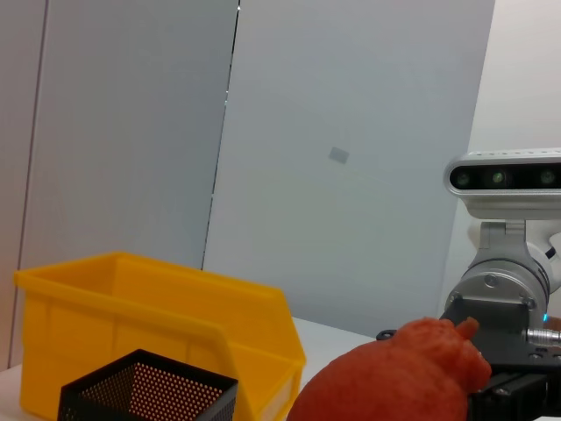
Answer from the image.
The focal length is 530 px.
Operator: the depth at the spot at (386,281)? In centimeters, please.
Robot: 90.1
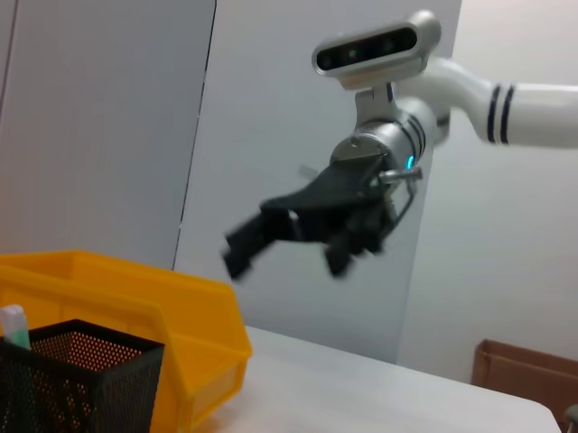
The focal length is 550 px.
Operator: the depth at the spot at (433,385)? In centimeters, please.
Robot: 74.7
